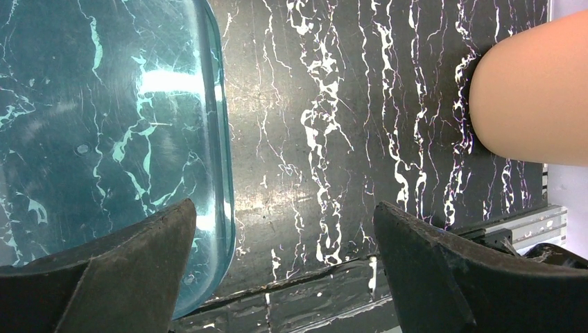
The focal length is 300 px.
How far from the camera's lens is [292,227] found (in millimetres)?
389

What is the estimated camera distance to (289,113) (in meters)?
0.373

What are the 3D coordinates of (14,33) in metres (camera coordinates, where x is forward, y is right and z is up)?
(0.261, -0.242, 0.120)

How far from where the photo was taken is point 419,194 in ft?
1.557

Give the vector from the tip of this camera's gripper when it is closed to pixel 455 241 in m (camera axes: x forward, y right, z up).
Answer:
(-0.056, 0.055, -0.005)

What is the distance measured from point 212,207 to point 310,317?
21.1cm

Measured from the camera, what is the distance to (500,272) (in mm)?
62

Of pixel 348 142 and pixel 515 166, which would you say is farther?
pixel 515 166

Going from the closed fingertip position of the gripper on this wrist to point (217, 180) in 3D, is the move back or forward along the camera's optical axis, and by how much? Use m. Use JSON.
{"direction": "forward", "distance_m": 0.195}

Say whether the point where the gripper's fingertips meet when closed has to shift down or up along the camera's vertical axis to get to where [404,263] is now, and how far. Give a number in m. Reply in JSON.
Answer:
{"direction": "down", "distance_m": 0.017}

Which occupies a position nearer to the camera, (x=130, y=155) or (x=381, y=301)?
(x=130, y=155)

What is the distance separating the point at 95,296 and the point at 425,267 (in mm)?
93

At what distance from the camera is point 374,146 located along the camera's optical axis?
16.92 inches

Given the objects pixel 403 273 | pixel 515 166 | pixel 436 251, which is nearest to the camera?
pixel 436 251

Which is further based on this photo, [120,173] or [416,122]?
[416,122]

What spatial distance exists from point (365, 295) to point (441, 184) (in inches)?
8.63

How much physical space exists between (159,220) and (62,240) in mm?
253

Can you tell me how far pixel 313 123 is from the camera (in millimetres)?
388

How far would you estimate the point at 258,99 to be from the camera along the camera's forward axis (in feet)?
1.167

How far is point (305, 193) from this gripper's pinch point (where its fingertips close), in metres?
0.244

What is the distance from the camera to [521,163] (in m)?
0.576

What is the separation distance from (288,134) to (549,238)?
2.138 feet

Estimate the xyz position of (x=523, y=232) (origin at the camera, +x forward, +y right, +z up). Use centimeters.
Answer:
(59.6, 47.3, -12.6)

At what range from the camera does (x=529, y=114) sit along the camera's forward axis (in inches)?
16.24

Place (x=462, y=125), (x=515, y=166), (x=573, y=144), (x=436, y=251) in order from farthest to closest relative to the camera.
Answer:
1. (x=515, y=166)
2. (x=462, y=125)
3. (x=573, y=144)
4. (x=436, y=251)

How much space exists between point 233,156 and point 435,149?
1.078 feet

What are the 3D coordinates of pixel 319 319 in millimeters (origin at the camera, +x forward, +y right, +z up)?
(419, 43, -211)
